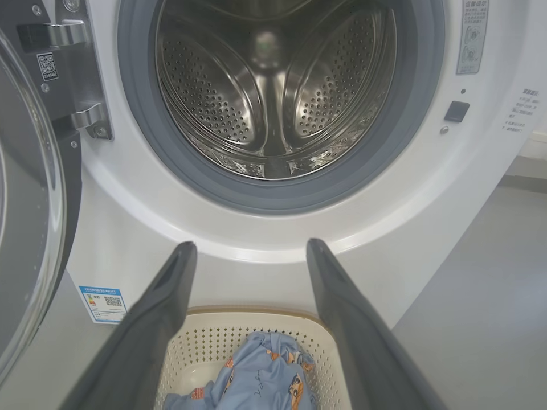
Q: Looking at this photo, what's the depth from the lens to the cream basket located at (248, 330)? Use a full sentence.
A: Looking through the camera, the cream basket located at (248, 330) is about 18 inches away.
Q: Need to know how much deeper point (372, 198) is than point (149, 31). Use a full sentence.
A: Measured from the camera, point (372, 198) sits behind point (149, 31) by 5 inches.
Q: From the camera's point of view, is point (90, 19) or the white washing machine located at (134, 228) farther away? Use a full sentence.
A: Between the white washing machine located at (134, 228) and point (90, 19), the greater distance from the camera belongs to the white washing machine located at (134, 228).
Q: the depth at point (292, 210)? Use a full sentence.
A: In this image, the depth of point (292, 210) is roughly 15 inches.
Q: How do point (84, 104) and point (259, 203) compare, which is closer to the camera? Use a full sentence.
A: Between point (259, 203) and point (84, 104), the nearer to the camera turns out to be point (84, 104).
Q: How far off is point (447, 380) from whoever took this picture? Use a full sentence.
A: Point (447, 380) has a depth from the camera of 21 inches.
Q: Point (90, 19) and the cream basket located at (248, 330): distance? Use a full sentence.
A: As the crow flies, point (90, 19) to the cream basket located at (248, 330) is 18 inches.
